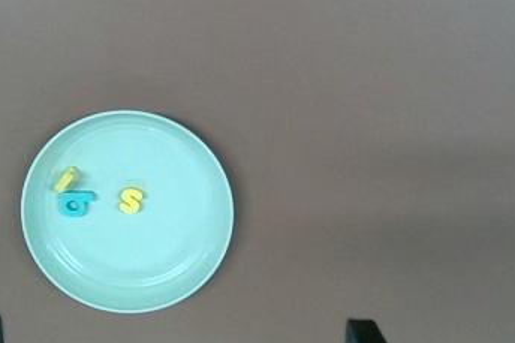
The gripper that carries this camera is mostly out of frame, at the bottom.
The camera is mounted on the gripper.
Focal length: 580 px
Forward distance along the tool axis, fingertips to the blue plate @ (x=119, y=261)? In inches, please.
15.6 inches

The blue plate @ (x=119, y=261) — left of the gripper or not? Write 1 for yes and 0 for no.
1

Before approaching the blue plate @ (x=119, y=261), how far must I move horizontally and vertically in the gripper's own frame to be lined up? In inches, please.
left 3.3 inches; down 4.9 inches

